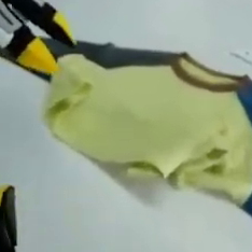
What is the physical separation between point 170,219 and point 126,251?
5.0 centimetres

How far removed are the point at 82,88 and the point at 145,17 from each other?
0.348 meters

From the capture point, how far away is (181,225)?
0.192 m

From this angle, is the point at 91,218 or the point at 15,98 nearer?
the point at 91,218

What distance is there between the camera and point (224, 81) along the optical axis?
1.101 feet

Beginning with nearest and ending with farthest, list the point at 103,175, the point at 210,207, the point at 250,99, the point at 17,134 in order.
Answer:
the point at 210,207 < the point at 103,175 < the point at 17,134 < the point at 250,99

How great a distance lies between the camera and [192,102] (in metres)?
0.304

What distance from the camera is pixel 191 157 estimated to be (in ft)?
0.692

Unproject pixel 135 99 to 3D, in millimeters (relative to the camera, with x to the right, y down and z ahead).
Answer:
(12, -36, 313)

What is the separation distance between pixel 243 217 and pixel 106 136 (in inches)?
6.92

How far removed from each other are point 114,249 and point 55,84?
23.5cm

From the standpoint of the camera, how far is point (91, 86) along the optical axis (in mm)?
313

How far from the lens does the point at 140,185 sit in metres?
0.224

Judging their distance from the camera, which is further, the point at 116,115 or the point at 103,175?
the point at 116,115

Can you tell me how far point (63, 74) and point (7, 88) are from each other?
110mm

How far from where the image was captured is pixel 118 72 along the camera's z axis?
0.358 metres

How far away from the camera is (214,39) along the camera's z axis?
45.2 cm

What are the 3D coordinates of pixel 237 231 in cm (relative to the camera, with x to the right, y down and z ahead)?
(10.0, 10.4, 18.1)

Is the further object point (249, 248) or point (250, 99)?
point (250, 99)

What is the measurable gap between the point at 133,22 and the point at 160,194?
44.7 cm

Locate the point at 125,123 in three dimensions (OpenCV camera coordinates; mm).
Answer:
(-1, -3, 282)

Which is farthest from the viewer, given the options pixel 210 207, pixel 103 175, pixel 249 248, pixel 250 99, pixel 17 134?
pixel 250 99

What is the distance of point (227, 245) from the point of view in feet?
0.566
